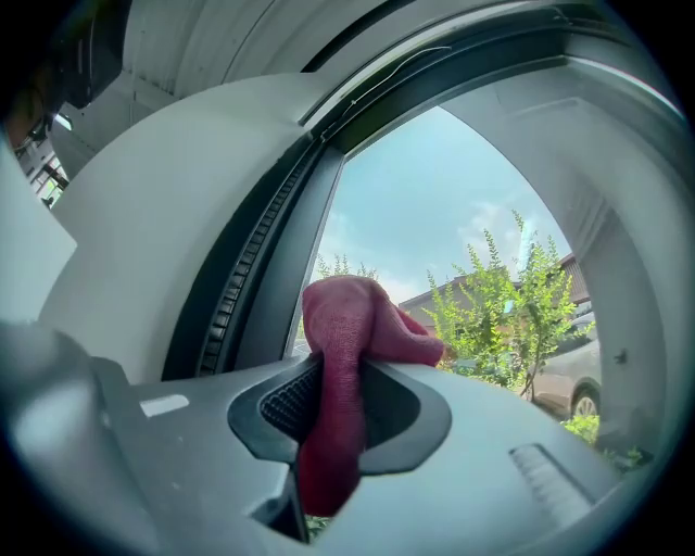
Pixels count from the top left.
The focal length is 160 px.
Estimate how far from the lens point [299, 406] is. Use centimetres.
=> Approx. 7.2 centimetres
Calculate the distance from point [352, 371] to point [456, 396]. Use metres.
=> Approx. 0.061 metres
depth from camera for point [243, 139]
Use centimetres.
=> Approx. 22.7 centimetres
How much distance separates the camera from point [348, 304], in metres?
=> Approx. 0.106 metres
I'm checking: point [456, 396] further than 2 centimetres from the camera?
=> Yes
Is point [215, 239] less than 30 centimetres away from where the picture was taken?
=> Yes
